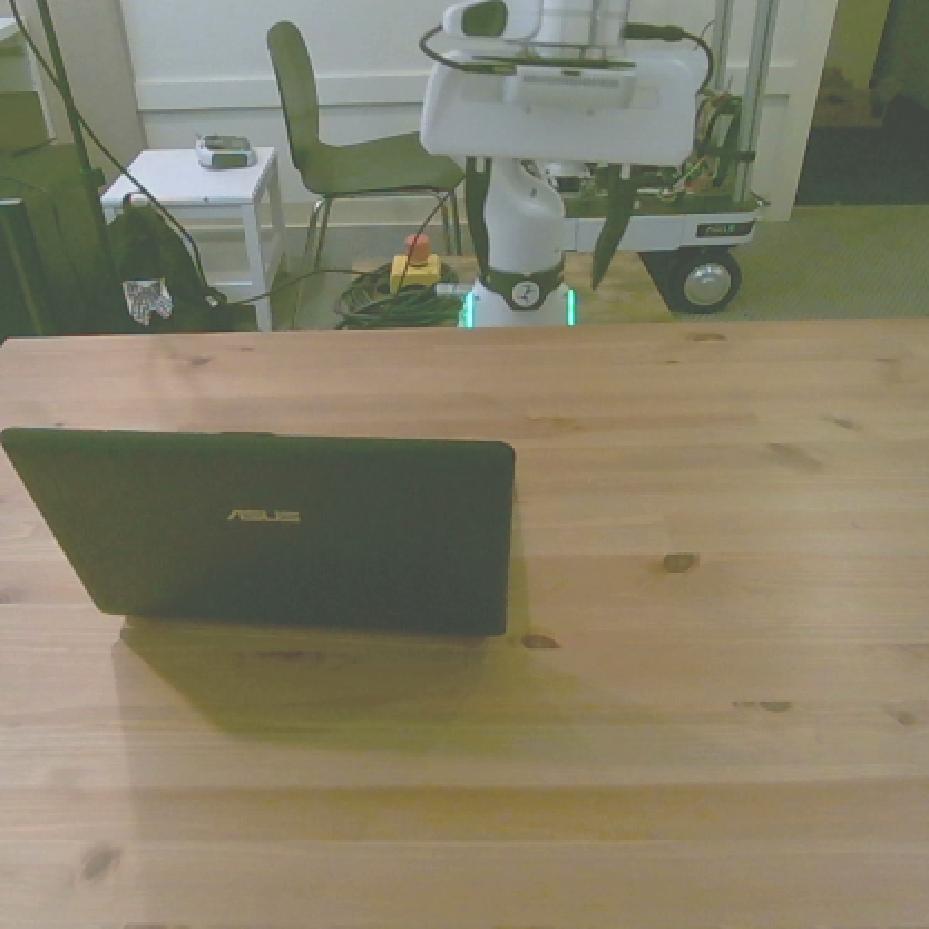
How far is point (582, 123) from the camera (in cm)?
62.7
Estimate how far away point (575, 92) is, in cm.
62.2
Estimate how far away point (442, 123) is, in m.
0.632
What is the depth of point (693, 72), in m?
0.610
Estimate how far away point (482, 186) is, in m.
0.656
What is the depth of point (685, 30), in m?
0.611
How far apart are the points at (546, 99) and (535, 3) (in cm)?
6.8
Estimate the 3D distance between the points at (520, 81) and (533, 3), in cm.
5.5
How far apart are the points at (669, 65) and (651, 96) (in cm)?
2.3
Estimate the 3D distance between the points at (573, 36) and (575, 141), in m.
0.076
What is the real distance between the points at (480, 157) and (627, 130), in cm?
10.7
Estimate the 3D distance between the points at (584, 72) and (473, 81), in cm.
7.8
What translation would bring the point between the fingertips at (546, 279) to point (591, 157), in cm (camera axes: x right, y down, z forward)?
2.3, -8.2, -5.5
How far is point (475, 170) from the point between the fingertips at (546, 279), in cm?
10.5
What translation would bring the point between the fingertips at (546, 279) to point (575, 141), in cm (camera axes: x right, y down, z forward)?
1.1, -9.2, -6.0
